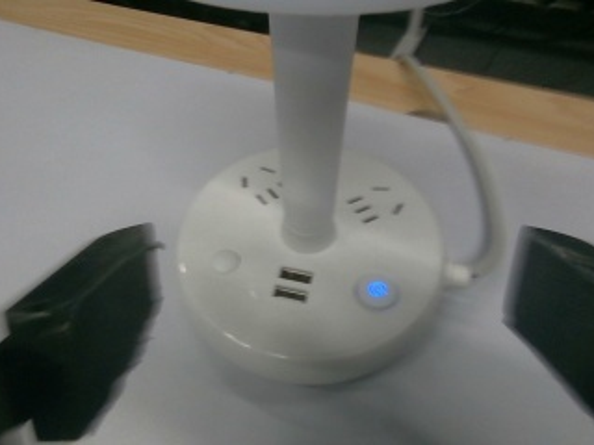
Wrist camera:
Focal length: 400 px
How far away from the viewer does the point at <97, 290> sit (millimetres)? The estimated depth of the point at <97, 290> from the camera is 65 mm.
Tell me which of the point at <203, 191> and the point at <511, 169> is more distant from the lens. In this photo, of the point at <203, 191> and the point at <511, 169>, the more distant one is the point at <511, 169>.
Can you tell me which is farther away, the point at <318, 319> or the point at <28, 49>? Looking at the point at <318, 319> and the point at <28, 49>, the one further back is the point at <28, 49>.
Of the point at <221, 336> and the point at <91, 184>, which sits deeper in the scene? Measured from the camera, the farther of the point at <221, 336> and the point at <91, 184> is the point at <91, 184>.
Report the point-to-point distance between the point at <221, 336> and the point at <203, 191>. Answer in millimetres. From the point at <221, 336> to the point at <203, 191> it is 73 mm.
